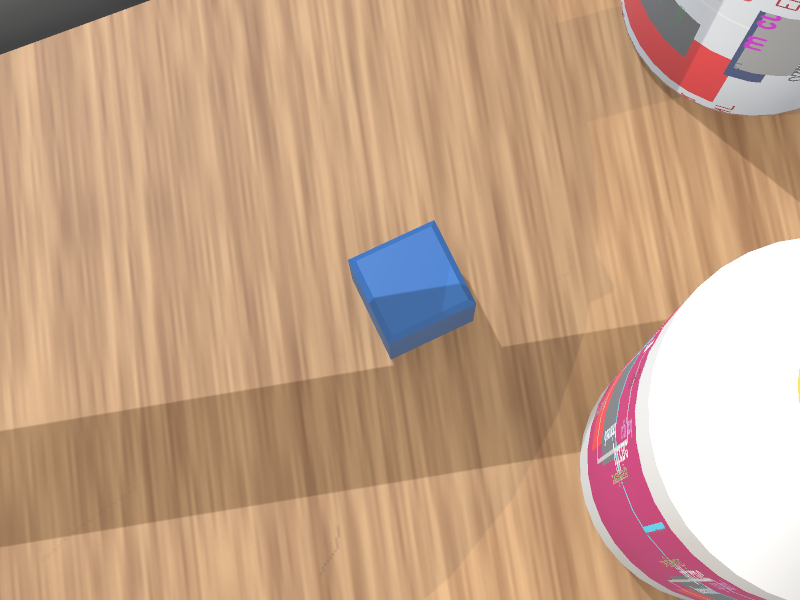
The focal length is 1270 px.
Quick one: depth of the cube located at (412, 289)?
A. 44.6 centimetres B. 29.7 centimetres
B
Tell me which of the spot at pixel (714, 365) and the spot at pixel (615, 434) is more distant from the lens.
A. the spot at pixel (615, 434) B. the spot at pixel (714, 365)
A
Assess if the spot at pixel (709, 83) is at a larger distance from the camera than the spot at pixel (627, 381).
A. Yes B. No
A
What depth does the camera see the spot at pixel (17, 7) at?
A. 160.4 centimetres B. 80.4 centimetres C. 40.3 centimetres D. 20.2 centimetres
D
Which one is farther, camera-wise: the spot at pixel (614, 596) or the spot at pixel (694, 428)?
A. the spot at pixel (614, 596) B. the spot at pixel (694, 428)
A
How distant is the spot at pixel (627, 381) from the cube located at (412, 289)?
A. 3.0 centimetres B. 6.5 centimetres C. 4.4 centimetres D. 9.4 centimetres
B
